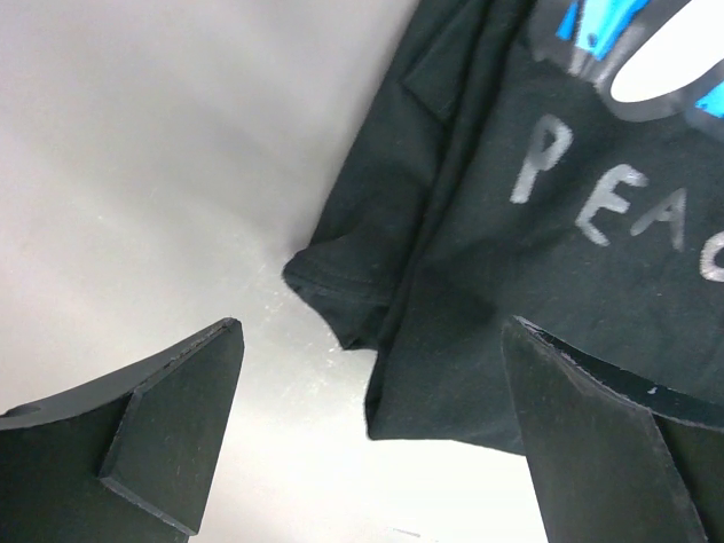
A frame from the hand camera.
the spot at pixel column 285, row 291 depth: 19.4 centimetres.
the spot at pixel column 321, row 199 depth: 17.8 centimetres.
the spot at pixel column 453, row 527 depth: 24.8 centimetres.
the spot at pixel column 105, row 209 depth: 18.2 centimetres.
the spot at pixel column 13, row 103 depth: 16.7 centimetres.
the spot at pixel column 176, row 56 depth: 15.9 centimetres.
